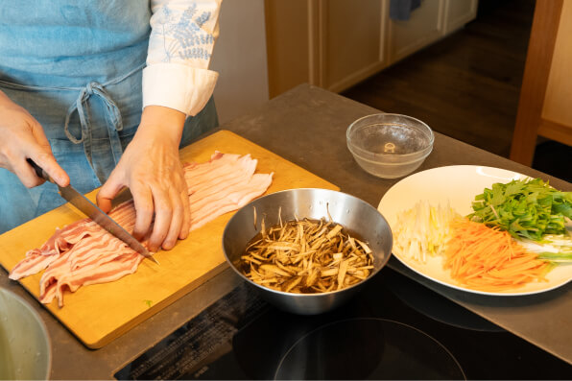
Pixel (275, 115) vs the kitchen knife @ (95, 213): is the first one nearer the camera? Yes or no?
No.

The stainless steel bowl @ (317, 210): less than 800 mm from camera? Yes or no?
No.

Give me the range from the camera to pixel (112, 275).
96.8 cm.

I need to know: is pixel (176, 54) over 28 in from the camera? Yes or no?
Yes.

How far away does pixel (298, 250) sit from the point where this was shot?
97.0 cm.

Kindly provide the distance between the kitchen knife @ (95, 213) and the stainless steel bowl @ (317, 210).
27.4 cm.

